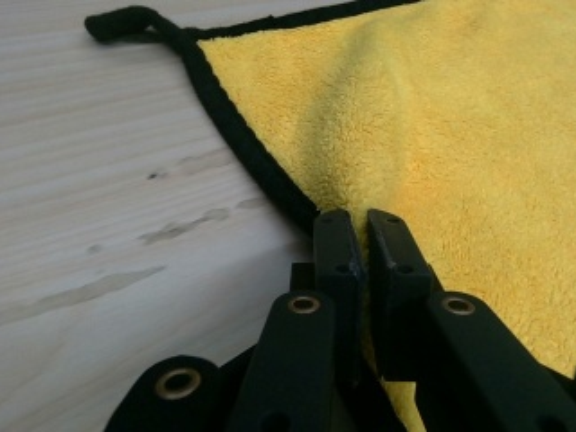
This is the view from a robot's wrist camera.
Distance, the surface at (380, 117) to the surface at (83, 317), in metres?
About 0.112 metres.
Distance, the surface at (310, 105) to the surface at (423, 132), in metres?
About 0.046 metres.
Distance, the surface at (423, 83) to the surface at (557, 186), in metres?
About 0.069 metres.
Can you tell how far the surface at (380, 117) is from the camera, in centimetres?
About 13.1 centimetres.
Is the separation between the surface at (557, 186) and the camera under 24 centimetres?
Yes.
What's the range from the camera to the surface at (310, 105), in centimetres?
About 14.4 centimetres.
